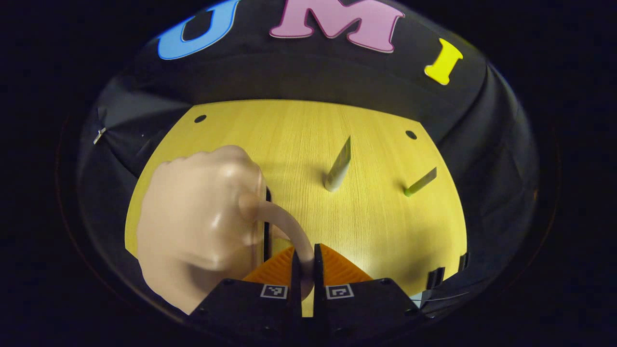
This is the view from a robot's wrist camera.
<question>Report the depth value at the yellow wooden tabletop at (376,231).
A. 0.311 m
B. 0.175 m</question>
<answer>A.</answer>
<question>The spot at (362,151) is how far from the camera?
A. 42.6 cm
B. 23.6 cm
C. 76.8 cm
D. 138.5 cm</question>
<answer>A.</answer>
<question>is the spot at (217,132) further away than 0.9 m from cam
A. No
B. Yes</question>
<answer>A.</answer>
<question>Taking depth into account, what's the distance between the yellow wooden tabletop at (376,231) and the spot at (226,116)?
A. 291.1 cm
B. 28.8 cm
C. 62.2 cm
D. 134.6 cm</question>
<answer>C.</answer>
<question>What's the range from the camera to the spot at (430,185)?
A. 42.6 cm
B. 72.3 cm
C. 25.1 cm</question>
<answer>A.</answer>
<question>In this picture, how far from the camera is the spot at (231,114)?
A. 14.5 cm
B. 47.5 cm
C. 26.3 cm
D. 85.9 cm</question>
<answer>B.</answer>
